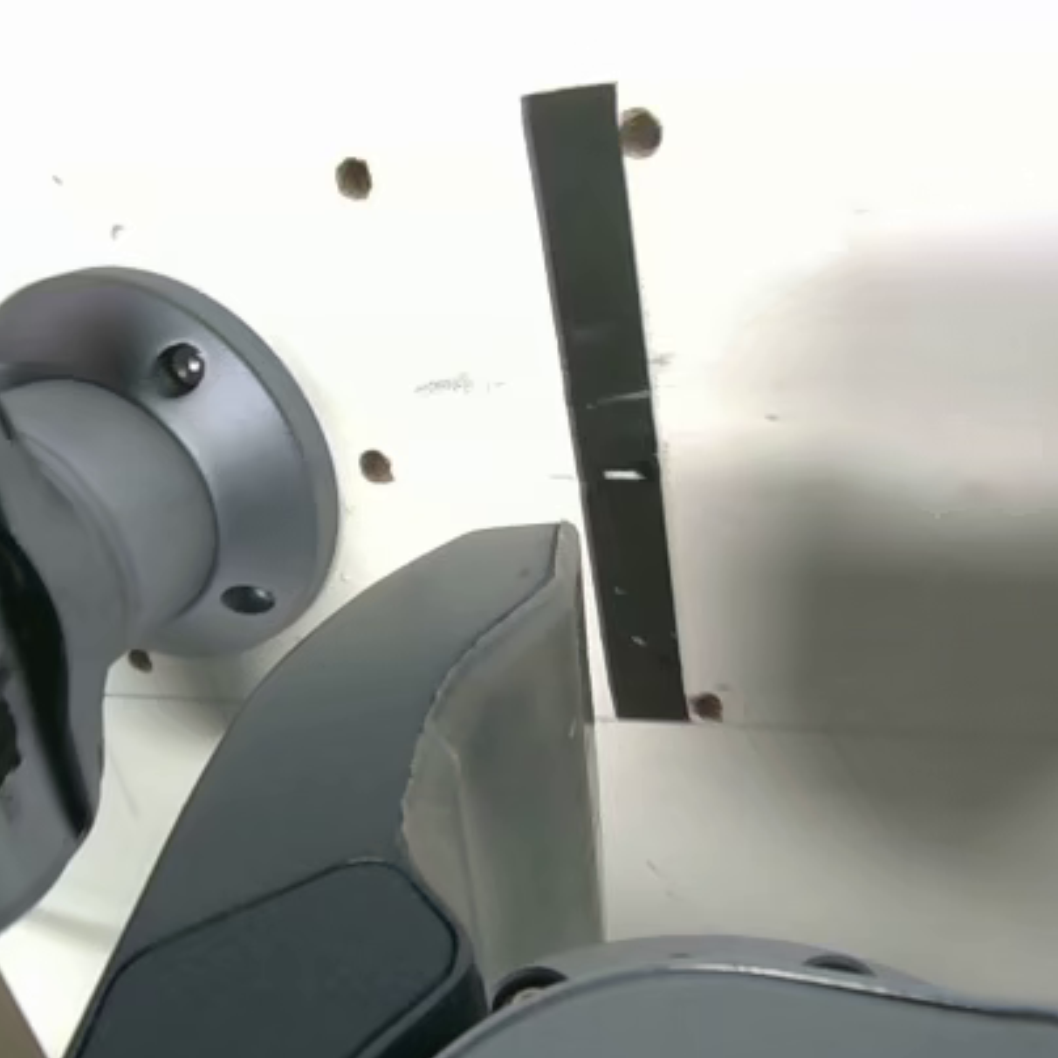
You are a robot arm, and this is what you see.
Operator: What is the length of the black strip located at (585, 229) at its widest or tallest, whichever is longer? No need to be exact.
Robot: 0.15 metres.
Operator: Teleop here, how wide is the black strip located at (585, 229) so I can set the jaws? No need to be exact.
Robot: 0.02 metres.
